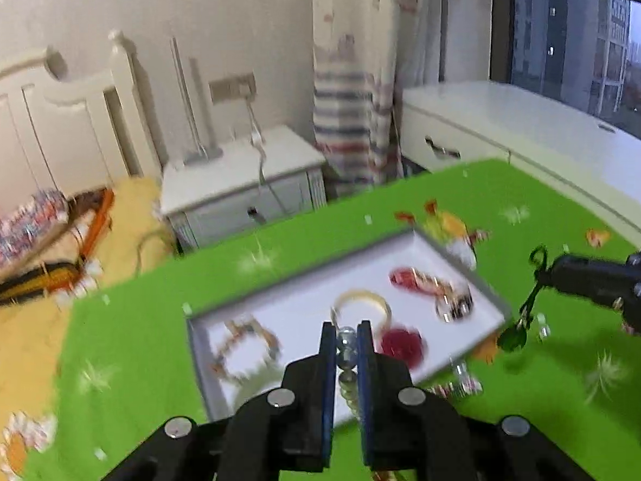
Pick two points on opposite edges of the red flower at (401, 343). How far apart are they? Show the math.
Actual span ≈ 4.3 cm
Endpoints: (383, 333), (423, 355)
Apparent span = √((423 - 383)² + (355 - 333)²) = 46 px
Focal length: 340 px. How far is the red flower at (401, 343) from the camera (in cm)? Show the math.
Distance = focal length · actual span / apparent span = 340 · 4.3 / 46 = 31.8 cm
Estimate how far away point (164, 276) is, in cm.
41.5
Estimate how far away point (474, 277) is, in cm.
33.9
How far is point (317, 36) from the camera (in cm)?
91.8
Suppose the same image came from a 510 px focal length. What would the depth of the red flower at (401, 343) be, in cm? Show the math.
Distance = focal length · actual span / apparent span = 510 · 4.3 / 46 = 47.7 cm
